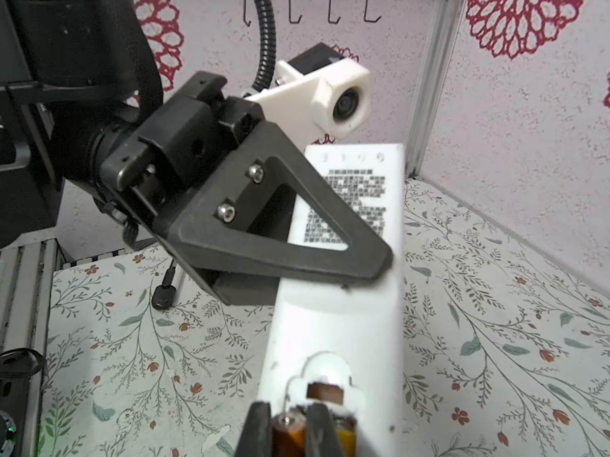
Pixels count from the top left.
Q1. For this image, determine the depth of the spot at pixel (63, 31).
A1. 150mm

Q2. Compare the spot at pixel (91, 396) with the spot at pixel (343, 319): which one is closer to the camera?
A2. The spot at pixel (343, 319)

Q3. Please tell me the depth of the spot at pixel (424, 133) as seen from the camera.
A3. 781mm

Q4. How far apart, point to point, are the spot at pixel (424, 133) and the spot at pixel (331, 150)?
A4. 682mm

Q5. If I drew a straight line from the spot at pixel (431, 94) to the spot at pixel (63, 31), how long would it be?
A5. 713mm

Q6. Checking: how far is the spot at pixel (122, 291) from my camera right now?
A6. 452mm

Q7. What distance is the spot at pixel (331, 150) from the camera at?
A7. 169mm

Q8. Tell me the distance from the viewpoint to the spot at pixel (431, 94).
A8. 730mm

